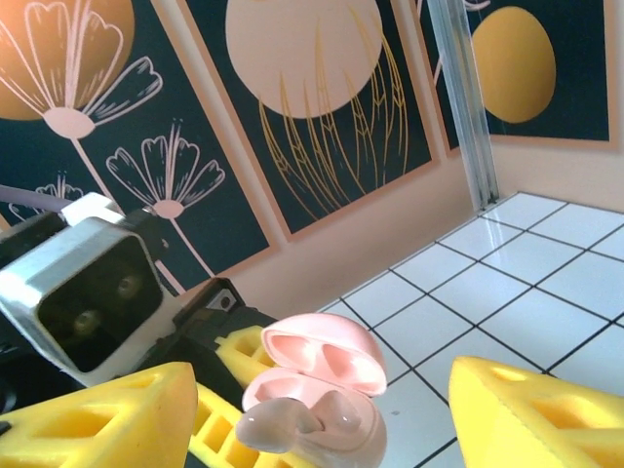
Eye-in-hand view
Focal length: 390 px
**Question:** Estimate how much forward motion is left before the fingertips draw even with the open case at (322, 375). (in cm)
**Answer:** 2.9 cm

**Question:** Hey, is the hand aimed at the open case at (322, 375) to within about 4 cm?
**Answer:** yes

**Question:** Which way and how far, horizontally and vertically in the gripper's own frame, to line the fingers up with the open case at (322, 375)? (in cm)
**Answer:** right by 0.1 cm; down by 2.9 cm

